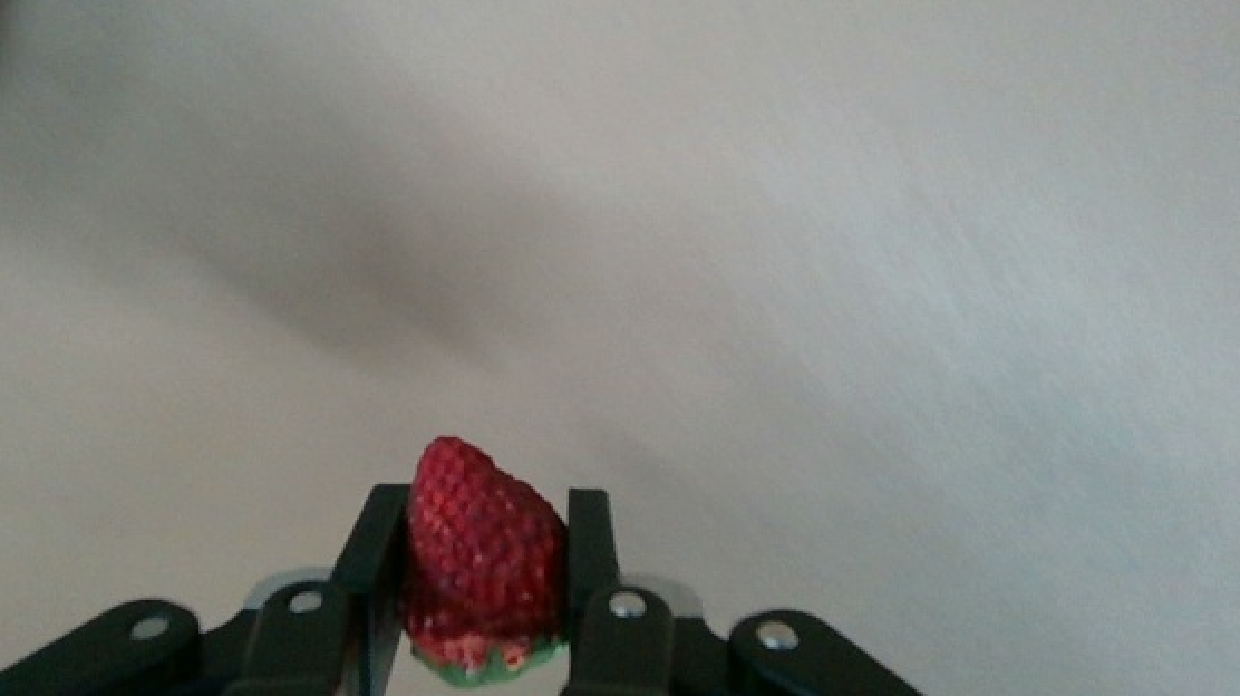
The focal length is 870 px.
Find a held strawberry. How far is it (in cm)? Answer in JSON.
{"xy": [485, 540], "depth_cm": 13.5}
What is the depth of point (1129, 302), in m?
0.209
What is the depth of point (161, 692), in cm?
10.4
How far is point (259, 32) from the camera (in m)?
0.207
